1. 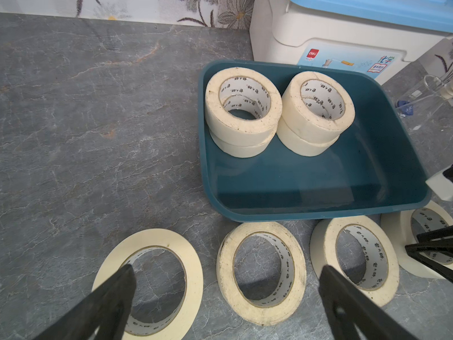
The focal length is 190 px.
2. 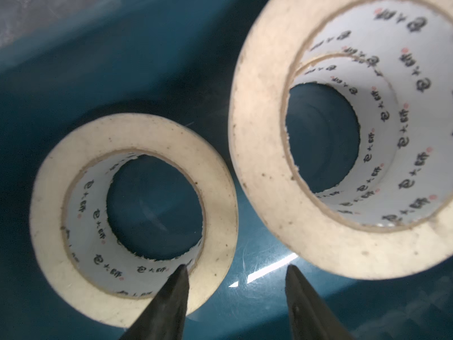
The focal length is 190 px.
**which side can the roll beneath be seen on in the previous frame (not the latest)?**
right

